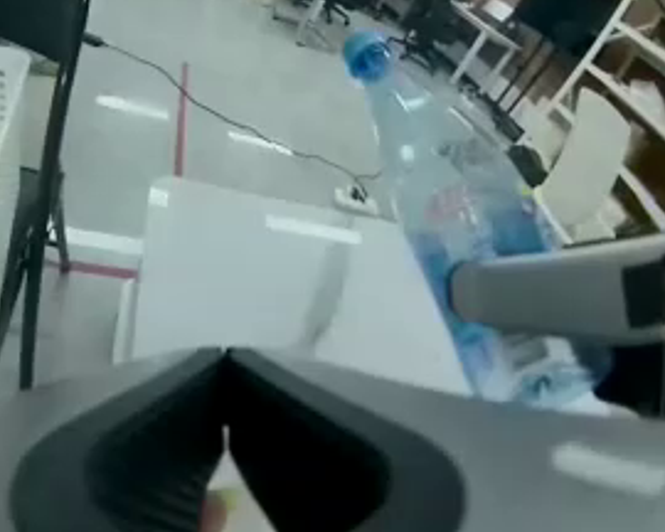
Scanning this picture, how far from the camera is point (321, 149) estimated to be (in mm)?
1653

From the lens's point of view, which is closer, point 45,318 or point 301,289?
point 301,289

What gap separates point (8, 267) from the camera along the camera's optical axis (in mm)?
338

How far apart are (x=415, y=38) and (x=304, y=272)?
4.279 metres

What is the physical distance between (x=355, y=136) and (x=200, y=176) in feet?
3.306

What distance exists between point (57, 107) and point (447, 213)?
41.0 cm

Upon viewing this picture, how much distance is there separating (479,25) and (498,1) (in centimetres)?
75.9

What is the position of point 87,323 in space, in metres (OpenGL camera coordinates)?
(-0.529, -0.158, -0.727)

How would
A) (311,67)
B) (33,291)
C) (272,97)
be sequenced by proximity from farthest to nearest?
1. (311,67)
2. (272,97)
3. (33,291)

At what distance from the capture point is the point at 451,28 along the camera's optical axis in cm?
364.2

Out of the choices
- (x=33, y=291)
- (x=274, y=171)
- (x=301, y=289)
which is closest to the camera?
(x=33, y=291)

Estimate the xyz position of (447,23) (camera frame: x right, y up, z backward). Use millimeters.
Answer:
(1405, 2519, -3582)

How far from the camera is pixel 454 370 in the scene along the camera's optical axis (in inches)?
25.06

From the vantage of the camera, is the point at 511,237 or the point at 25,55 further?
the point at 25,55

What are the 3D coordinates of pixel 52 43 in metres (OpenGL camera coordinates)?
(-0.297, 0.234, -0.274)

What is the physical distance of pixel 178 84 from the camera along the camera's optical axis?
1.375 m

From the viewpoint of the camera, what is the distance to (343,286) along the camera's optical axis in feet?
1.983

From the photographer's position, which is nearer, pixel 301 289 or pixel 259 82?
pixel 301 289

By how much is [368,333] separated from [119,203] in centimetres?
77.9

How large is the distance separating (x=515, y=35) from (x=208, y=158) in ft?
13.205

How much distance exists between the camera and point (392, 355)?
1.911ft

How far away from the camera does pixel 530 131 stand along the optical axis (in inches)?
137.19

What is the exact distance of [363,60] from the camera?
22.0 cm
